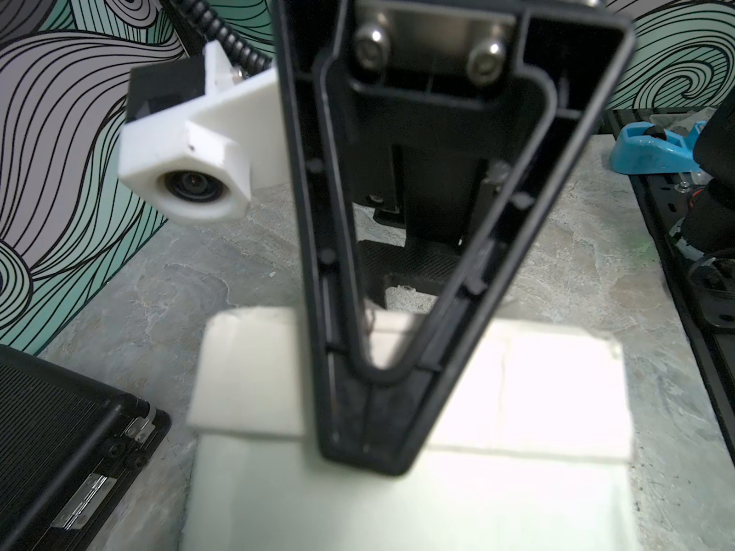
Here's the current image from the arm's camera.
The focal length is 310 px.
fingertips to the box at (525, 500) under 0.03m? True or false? false
